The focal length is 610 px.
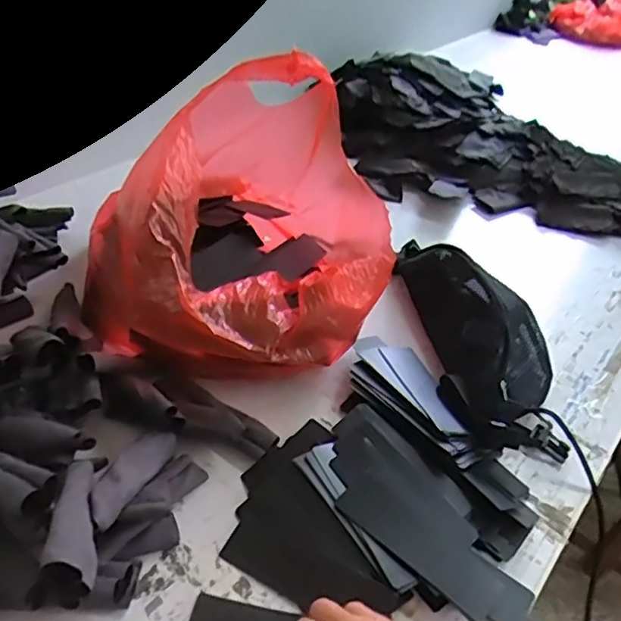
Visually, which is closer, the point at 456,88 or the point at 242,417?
the point at 242,417

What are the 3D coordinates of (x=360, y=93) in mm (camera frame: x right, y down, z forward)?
(95, -413, 1159)

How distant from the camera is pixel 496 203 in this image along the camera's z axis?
1.025 meters

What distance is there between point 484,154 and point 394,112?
19.8 centimetres

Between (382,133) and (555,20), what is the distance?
3.404 feet

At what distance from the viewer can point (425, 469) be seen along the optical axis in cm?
58.3

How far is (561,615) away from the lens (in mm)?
1293

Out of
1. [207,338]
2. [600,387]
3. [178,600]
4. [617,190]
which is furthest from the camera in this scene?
[617,190]

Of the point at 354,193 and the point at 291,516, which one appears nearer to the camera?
the point at 291,516

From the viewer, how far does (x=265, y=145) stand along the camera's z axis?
811 mm

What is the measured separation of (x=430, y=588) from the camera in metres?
0.499

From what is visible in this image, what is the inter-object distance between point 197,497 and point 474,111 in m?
0.967

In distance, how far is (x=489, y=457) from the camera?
627mm

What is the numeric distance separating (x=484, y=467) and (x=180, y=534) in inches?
11.64

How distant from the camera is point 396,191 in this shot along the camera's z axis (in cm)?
103.3

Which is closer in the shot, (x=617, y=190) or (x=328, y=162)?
(x=328, y=162)

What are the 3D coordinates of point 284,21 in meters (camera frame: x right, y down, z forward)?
(-0.064, -0.710, 1.495)

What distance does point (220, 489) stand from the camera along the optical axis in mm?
580

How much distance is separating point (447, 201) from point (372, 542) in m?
0.642

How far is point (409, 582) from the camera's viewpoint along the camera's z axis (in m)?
0.501

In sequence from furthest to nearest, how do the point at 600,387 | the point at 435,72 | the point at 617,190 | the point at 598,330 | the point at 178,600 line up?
the point at 435,72 → the point at 617,190 → the point at 598,330 → the point at 600,387 → the point at 178,600

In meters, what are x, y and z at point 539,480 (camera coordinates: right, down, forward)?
(0.234, 0.174, 0.621)

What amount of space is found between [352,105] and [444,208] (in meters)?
0.298
